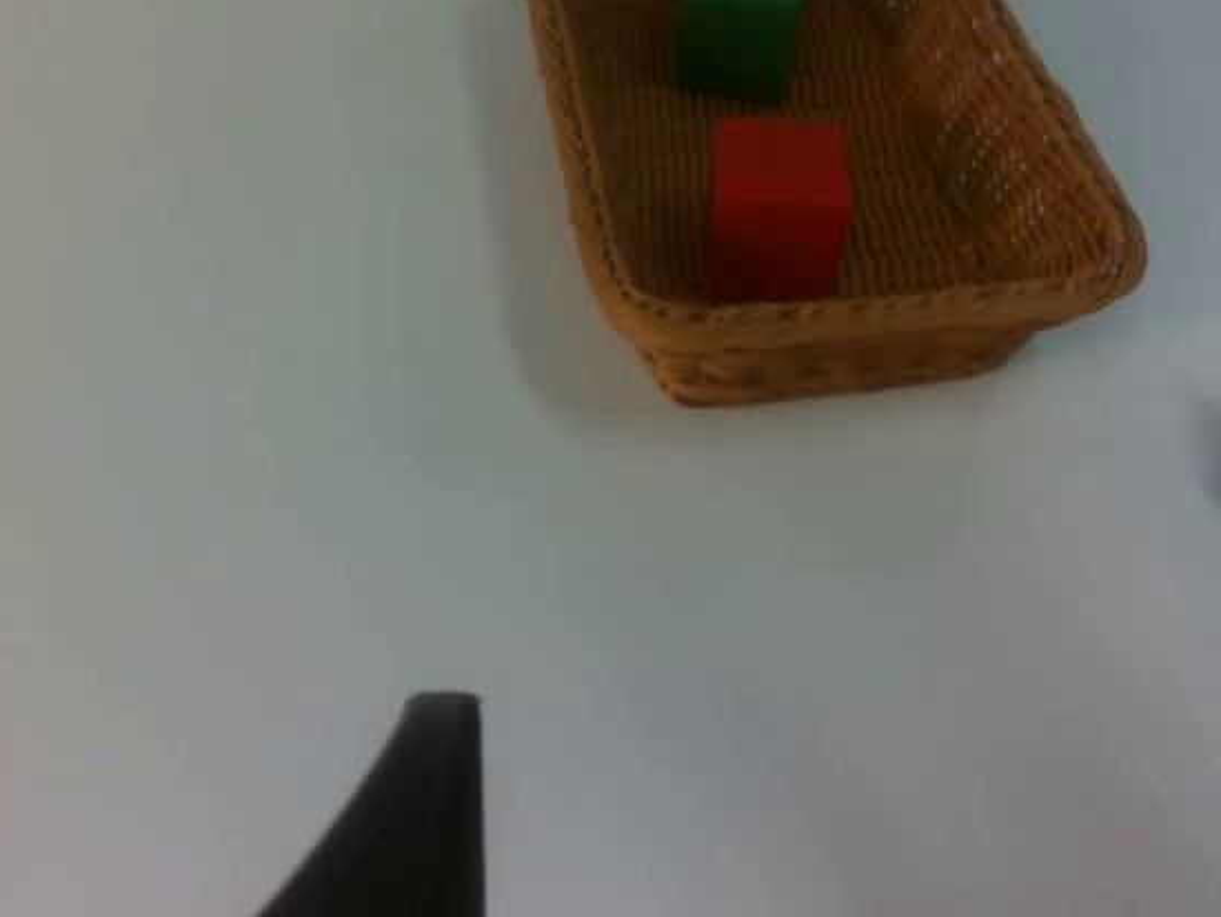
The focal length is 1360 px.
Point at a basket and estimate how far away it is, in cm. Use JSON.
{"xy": [844, 327], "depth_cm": 45.3}
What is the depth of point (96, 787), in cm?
41.5
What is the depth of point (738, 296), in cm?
52.8
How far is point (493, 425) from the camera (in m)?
0.506
